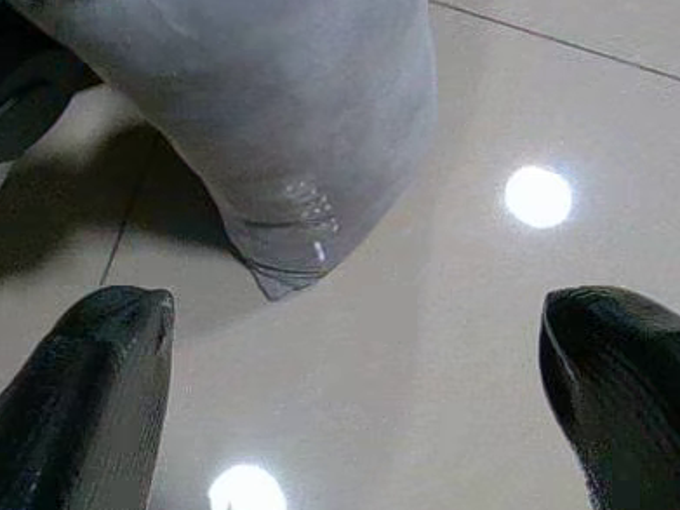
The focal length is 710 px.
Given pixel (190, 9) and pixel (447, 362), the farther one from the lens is pixel (447, 362).
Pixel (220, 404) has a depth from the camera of 59cm.
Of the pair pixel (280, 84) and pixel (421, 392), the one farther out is pixel (421, 392).
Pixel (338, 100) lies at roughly 41cm from the camera.
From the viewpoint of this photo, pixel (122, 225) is 62cm away.
